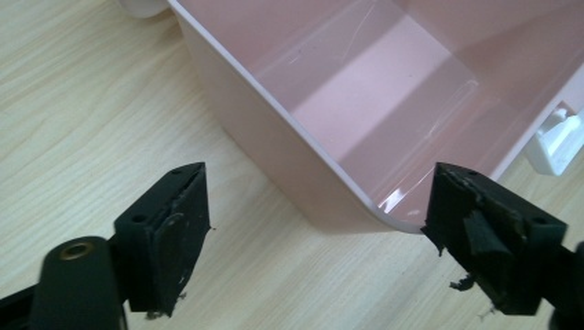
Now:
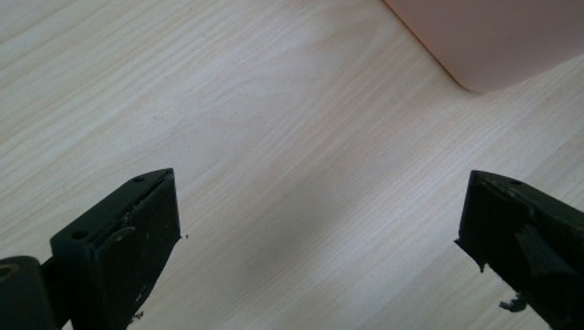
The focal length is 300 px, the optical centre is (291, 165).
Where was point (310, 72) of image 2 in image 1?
hidden
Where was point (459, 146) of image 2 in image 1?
[320, 279]
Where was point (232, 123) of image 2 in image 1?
hidden
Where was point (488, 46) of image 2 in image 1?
[317, 215]
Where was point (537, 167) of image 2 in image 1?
[385, 291]
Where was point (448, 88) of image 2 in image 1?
[310, 229]
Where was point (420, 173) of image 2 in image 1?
[288, 307]
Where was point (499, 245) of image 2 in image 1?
on the gripper
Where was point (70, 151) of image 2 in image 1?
out of view
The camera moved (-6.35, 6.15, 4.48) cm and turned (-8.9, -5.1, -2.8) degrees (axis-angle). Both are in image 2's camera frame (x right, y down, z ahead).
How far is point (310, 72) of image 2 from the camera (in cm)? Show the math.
Match in image 1: hidden, so can't triangulate
Depth by eye ≈ 18.1 cm
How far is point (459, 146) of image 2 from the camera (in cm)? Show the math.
Match in image 1: (320, 279)
Lens distortion: small
Without the rotation = (320, 279) rotated by (8.9, 5.1, 2.8) degrees = (341, 231)
Parallax in x = 341 - 459 = -118 px
Pixels from centre = 341 - 291 = 50 px
Depth = (focal length × move right - pixels from centre × move ahead) / parallax = (300 × (-6.35) - 50 × 4.48) / (-118) = (-1905 - 224) / (-118) = -2129 / (-118) = 18.0 cm
